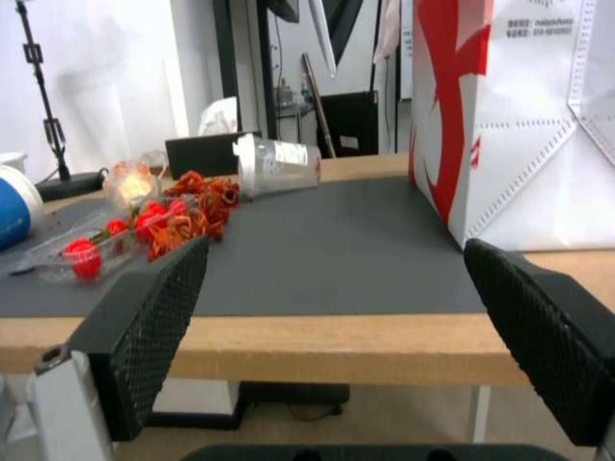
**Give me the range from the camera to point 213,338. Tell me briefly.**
The camera is 9.8 inches from point 213,338.

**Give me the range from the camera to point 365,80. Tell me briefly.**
The camera is 107.5 inches from point 365,80.

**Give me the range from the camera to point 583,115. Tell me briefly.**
The camera is 10.7 inches from point 583,115.

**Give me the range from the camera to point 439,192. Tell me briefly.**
The camera is 14.7 inches from point 439,192.

